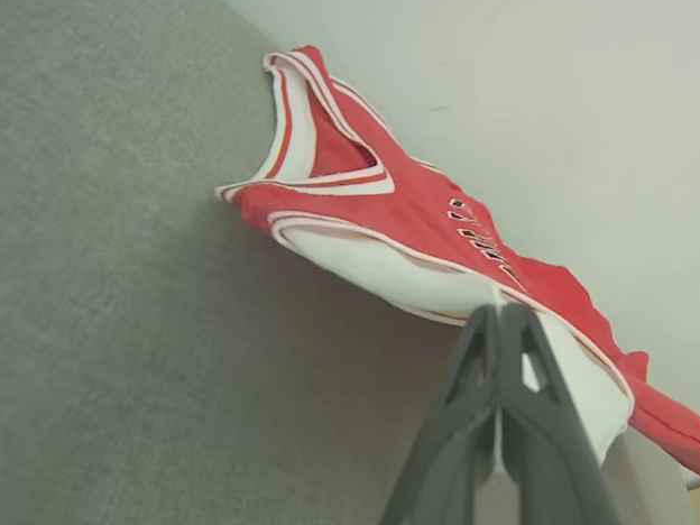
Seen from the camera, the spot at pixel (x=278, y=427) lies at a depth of 0.23m.
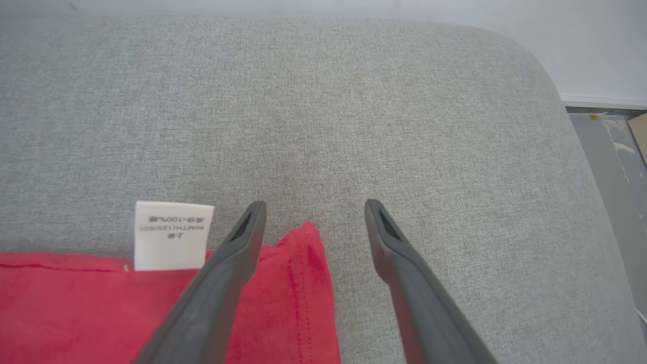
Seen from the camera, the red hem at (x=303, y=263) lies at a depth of 0.14m.
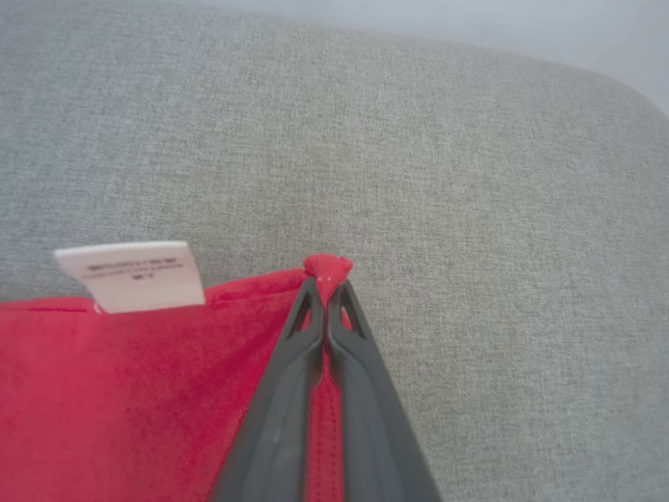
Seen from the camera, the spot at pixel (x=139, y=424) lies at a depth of 0.11m.
